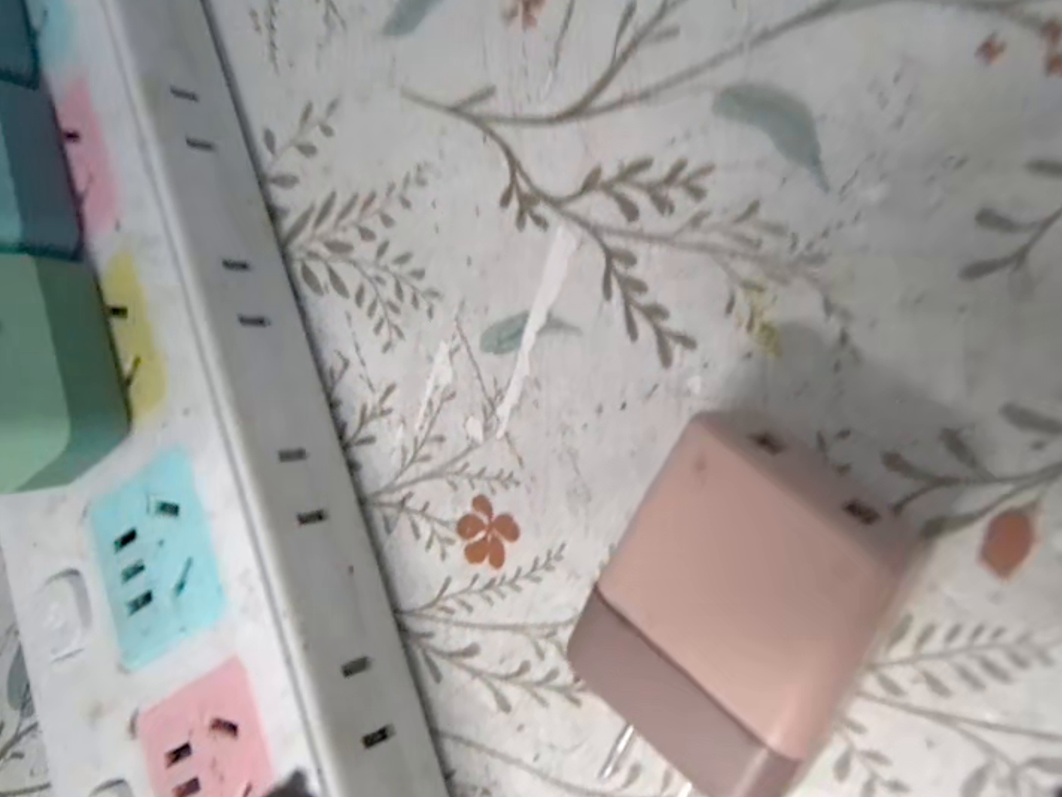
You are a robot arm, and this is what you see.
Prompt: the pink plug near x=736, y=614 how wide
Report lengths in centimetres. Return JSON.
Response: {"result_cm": 4.2}

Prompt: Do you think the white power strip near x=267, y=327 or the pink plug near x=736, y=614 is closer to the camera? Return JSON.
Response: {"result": "pink plug"}

